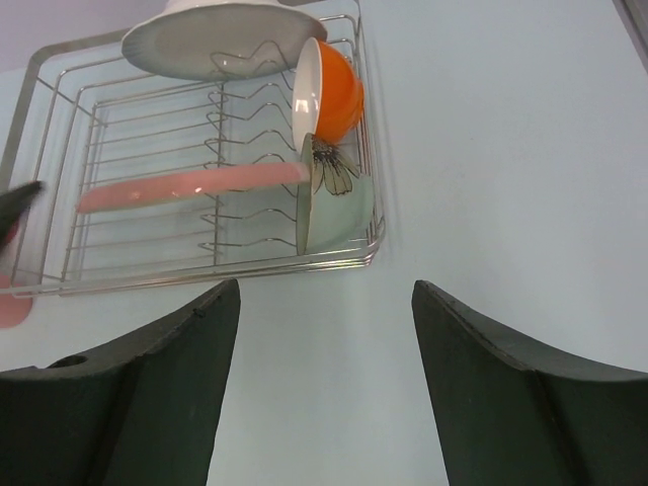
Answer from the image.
What is the distance that the fingertips are from the plain coral cup at (327, 91)?
About 10.4 in.
